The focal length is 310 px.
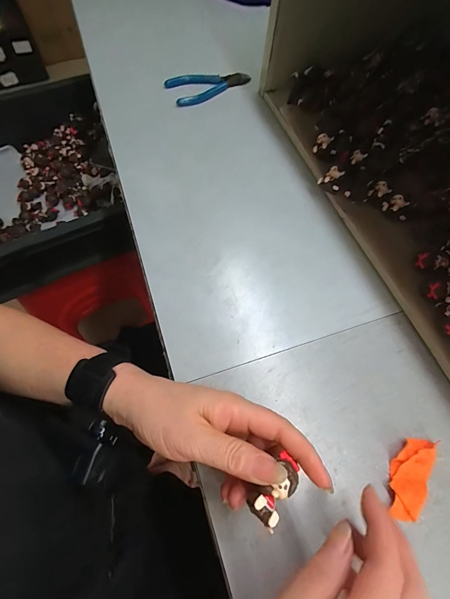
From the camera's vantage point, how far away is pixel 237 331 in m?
0.309

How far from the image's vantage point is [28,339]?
257 mm

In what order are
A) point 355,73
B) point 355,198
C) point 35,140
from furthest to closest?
1. point 35,140
2. point 355,73
3. point 355,198

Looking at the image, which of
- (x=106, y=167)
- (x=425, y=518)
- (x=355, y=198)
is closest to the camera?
(x=425, y=518)

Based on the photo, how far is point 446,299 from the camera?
0.998 ft

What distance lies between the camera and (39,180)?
25.01 inches

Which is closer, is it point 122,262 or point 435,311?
point 435,311

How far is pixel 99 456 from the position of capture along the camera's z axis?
0.228 metres

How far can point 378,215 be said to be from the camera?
0.364 meters

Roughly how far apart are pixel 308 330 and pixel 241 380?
3.38 inches

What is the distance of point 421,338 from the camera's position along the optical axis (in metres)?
0.316

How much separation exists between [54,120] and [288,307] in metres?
0.640

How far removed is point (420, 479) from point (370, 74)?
0.479 meters

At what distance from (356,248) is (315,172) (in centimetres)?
11.5

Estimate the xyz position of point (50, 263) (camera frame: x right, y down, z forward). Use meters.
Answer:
(-0.297, -0.061, 0.525)

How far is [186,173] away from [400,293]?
0.951ft

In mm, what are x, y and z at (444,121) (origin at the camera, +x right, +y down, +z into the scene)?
(284, -230, 399)

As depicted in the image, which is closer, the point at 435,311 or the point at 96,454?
the point at 96,454

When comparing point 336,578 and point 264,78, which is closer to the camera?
point 336,578

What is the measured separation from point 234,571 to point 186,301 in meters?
0.225

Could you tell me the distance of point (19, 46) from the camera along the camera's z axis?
127.4 cm

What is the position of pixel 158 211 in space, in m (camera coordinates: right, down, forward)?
(-0.078, -0.103, 0.363)

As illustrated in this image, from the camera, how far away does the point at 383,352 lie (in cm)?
30.7
